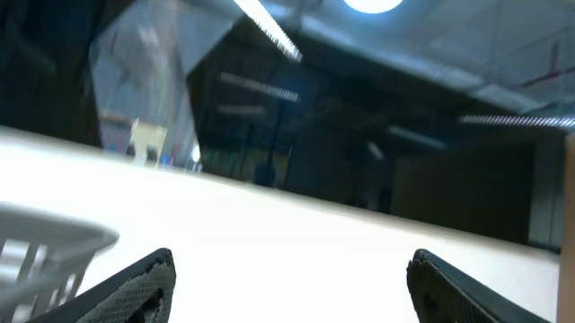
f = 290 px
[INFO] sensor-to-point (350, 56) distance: 2.3 m
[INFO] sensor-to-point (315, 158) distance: 2.2 m
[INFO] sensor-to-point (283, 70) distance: 2.2 m
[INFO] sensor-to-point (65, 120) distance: 1.3 m
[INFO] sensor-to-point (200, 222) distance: 0.6 m
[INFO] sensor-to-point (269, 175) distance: 2.1 m
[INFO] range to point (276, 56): 2.2 m
